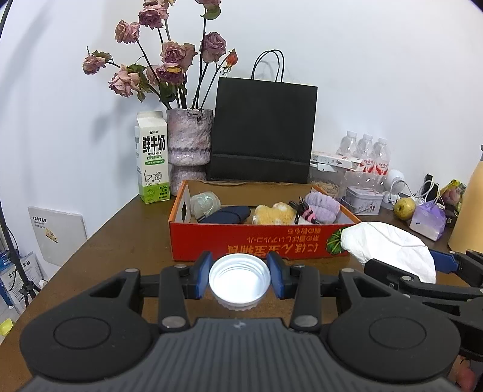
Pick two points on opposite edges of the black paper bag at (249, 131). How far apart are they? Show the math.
Physical size ≈ 24.9 cm
Edges: (212, 127), (312, 138)
Size in pixels = sqrt((312 - 212)^2 + (138 - 127)^2) = 101 px
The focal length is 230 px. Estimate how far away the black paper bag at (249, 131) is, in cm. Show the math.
Depth = focal length * physical size / size in pixels = 230 * 24.9 / 101 = 56.7 cm
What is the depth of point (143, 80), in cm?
45.1
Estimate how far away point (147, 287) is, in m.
0.091
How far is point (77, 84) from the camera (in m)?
0.573
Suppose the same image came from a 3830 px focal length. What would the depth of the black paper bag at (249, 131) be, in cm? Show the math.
Depth = focal length * physical size / size in pixels = 3830 * 24.9 / 101 = 944.2 cm
